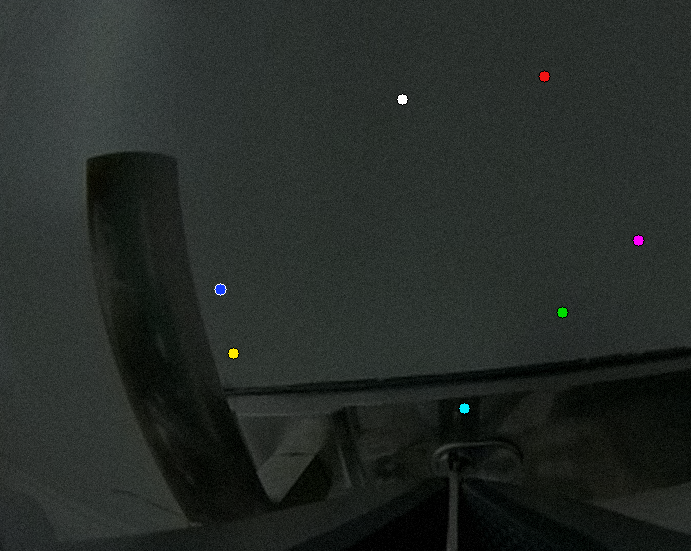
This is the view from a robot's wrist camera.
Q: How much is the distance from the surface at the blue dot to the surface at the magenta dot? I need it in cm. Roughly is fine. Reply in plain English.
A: Straight-line distance, the surface at the blue dot to the surface at the magenta dot: 17 cm.
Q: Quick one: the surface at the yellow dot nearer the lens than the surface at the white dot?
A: No.
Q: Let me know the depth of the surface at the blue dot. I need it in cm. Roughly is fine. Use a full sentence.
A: The camera is separated from the surface at the blue dot by 14 cm.
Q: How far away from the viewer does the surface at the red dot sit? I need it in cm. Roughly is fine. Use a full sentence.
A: The z-distance from the camera to the surface at the red dot is 9 cm.
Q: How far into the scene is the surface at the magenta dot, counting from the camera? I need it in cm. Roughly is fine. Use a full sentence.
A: The surface at the magenta dot sits 8 cm from the camera.
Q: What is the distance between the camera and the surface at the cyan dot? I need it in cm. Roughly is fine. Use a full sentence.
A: Looking through the camera, the surface at the cyan dot is about 11 cm away.
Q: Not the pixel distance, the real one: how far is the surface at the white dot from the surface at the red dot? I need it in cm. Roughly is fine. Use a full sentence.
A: The distance from the surface at the white dot to the surface at the red dot is 5 cm.
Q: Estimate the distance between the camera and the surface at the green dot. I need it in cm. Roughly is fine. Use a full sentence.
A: Relative to the camera, the surface at the green dot sits at a depth of 9 cm.
